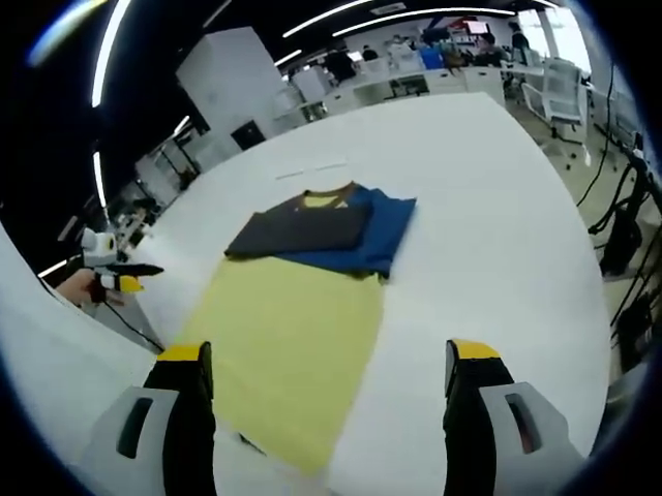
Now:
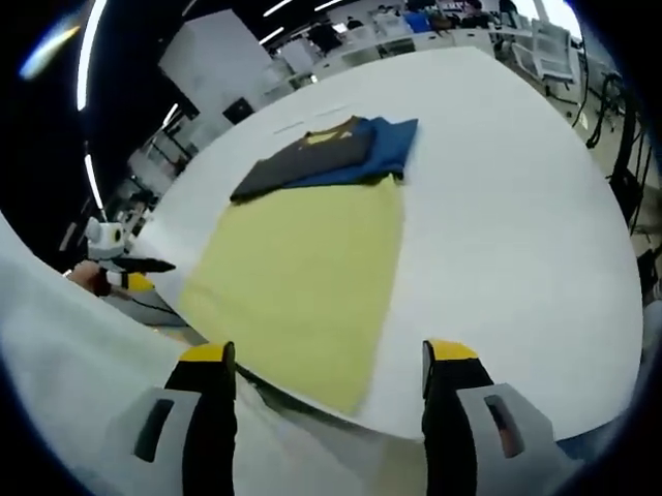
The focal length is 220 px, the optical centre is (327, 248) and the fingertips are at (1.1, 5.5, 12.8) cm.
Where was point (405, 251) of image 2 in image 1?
[376, 359]
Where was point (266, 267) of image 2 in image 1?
[252, 343]
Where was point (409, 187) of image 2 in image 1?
[393, 287]
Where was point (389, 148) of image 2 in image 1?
[381, 234]
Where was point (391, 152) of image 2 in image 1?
[382, 241]
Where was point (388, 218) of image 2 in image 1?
[367, 321]
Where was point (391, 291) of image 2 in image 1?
[357, 393]
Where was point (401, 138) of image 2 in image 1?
[395, 225]
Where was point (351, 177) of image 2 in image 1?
[340, 265]
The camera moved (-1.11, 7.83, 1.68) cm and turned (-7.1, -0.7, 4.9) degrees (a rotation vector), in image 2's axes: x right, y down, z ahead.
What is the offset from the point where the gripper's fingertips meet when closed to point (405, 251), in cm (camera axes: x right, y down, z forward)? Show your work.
Same point in image 1: (376, 359)
Lens distortion: too large to triangulate
Depth ≈ 18.8 cm
Right of the camera ≈ 7.0 cm
Down from the camera ≈ 0.3 cm
From the fingertips = (right, down, depth) − fingertips = (7.0, 0.3, 18.8) − (1.1, 5.5, 12.8) = (5.9, -5.2, 6.0) cm
Between the fingers? no
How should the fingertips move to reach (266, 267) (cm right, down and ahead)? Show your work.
Same point in image 1: (252, 343)
Lens distortion: too large to triangulate
Depth ≈ 27.0 cm
Right of the camera ≈ -7.8 cm
Down from the camera ≈ 2.4 cm
From the fingertips = (right, down, depth) − fingertips = (-7.8, 2.4, 27.0) − (1.1, 5.5, 12.8) = (-8.9, -3.1, 14.2) cm
Between the fingers? no
